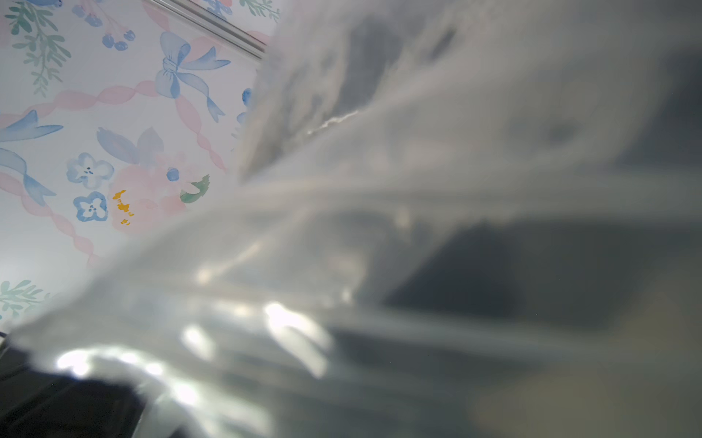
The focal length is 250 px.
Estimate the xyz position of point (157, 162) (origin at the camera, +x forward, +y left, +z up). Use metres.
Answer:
(0.588, 0.425, 0.126)

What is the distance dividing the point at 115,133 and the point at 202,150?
17.2 cm

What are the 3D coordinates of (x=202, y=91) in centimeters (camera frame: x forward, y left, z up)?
(62.7, 34.0, 30.3)

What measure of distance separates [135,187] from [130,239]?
115 mm

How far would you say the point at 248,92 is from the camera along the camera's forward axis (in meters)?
0.68

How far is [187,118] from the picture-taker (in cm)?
61.4

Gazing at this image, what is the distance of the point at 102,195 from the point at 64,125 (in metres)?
0.15

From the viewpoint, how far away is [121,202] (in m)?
0.56

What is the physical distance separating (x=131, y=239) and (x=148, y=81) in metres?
0.35

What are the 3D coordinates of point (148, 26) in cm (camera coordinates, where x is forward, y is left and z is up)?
(57.0, 43.5, 41.9)

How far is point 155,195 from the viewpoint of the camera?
587mm

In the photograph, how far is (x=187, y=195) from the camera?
618mm

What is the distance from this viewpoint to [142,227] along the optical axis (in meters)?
0.58

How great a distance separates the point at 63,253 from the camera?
0.52 m

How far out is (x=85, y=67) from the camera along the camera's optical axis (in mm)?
523

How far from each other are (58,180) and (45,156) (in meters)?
0.05

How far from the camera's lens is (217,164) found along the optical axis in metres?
0.65

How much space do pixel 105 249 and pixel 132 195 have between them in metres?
0.12
